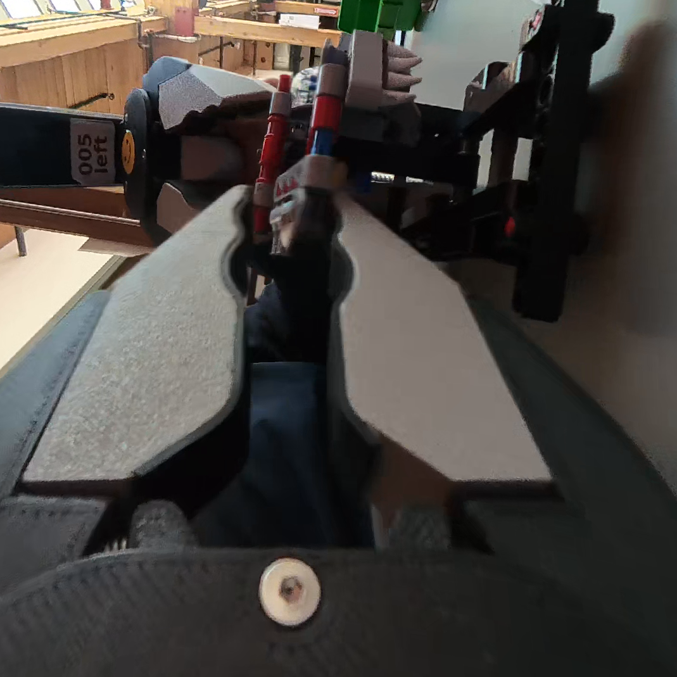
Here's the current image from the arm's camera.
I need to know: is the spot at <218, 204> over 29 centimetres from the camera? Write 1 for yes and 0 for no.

0

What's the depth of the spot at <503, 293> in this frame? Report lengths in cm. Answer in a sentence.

The spot at <503, 293> sits 18.0 centimetres from the camera.

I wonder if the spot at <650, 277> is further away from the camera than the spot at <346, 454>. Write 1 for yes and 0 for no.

1

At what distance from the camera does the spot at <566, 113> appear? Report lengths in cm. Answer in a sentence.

Relative to the camera, the spot at <566, 113> sits at a depth of 10.9 centimetres.

